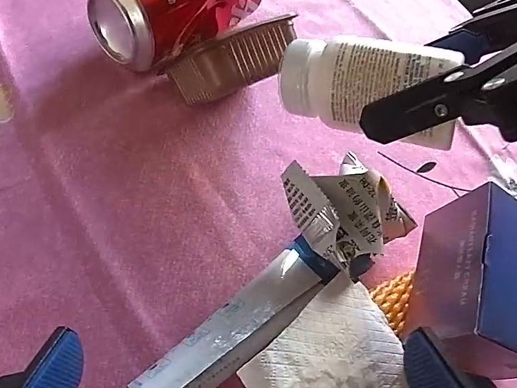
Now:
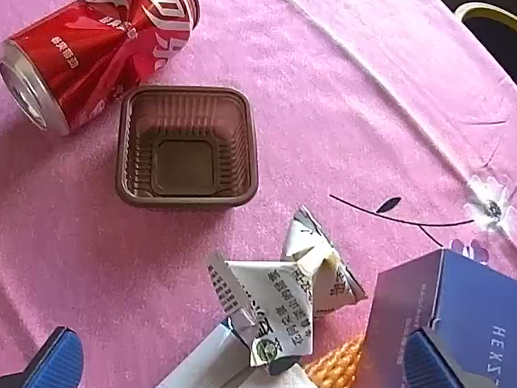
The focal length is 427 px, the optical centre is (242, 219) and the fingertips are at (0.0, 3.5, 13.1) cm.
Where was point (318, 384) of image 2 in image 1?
[379, 306]
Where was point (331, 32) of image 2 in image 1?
[374, 21]
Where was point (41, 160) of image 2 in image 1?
[115, 92]
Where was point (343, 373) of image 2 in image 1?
[399, 300]
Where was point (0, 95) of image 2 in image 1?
[74, 33]
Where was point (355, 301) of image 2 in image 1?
[405, 232]
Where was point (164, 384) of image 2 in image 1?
[236, 297]
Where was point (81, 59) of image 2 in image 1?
out of view
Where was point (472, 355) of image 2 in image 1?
[515, 279]
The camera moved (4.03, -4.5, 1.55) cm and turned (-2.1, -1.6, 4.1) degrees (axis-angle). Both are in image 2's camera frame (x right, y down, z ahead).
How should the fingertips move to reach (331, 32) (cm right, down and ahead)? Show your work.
Same point in image 1: (374, 21)
Lens distortion: too large to triangulate
Estimated depth ≈ 29.2 cm
Right of the camera ≈ 6.7 cm
Down from the camera ≈ -14.0 cm
Offset = (right, down, depth) − fingertips = (6.7, -14.0, 29.2) − (0.0, 3.5, 13.1) = (6.7, -17.5, 16.1) cm
Between the fingers? no
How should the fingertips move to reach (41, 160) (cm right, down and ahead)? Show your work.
Same point in image 1: (115, 92)
Lens distortion: too large to triangulate
Estimated depth ≈ 22.3 cm
Right of the camera ≈ -11.4 cm
Down from the camera ≈ -3.4 cm
Offset = (right, down, depth) − fingertips = (-11.4, -3.4, 22.3) − (0.0, 3.5, 13.1) = (-11.4, -6.9, 9.2) cm
Between the fingers? no
